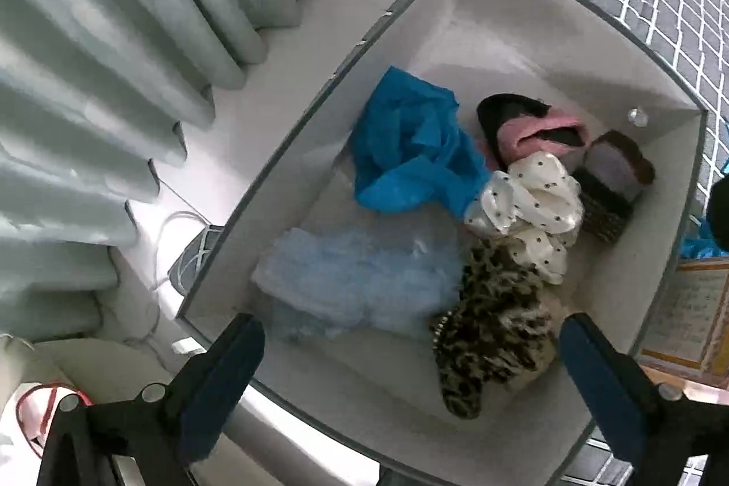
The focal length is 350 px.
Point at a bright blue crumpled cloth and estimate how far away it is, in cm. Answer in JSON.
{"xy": [413, 145], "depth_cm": 18.6}
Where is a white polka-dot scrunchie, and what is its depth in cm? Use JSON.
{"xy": [528, 215], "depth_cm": 18.2}
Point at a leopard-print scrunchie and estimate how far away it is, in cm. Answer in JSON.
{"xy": [494, 330], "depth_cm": 17.0}
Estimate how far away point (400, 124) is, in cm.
19.3
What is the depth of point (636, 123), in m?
0.240
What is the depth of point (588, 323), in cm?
9.4
